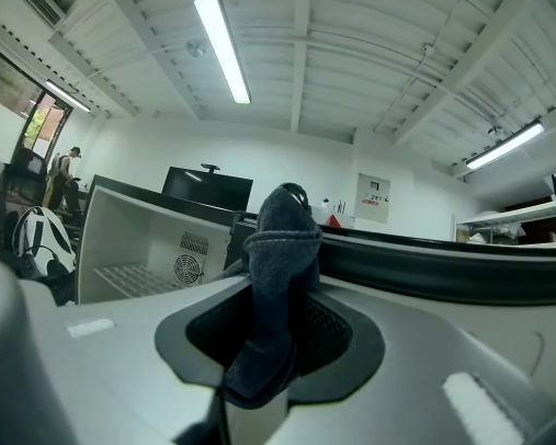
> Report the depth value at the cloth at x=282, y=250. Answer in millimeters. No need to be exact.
Roughly 92mm from the viewpoint.
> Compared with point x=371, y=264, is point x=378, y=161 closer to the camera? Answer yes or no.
no
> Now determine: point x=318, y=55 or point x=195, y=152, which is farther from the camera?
Point x=195, y=152 is deeper.
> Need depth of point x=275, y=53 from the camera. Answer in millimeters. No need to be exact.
Close to 1178mm.
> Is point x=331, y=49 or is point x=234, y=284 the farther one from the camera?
Point x=331, y=49 is more distant.
